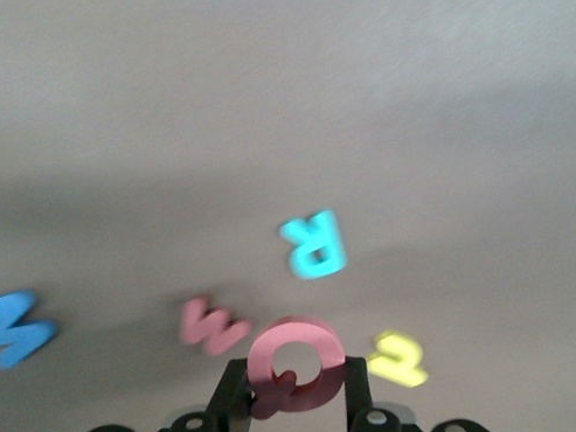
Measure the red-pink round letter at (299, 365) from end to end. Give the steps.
True size: about 3.1 cm
Edge pixels: (248, 370), (344, 361)
Apparent size = sqrt((344 - 248)^2 + (370 - 361)^2) = 96 px
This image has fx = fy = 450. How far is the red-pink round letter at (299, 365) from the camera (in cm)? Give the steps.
Depth = focal length * true size / apparent size = 450 * 3.1 / 96 = 14.5 cm
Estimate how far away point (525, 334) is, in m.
0.273
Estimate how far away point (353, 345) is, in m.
0.263
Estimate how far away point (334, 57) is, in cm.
23.1
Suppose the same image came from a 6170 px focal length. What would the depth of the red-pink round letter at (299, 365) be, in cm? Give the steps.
Depth = focal length * true size / apparent size = 6170 * 3.1 / 96 = 199.2 cm
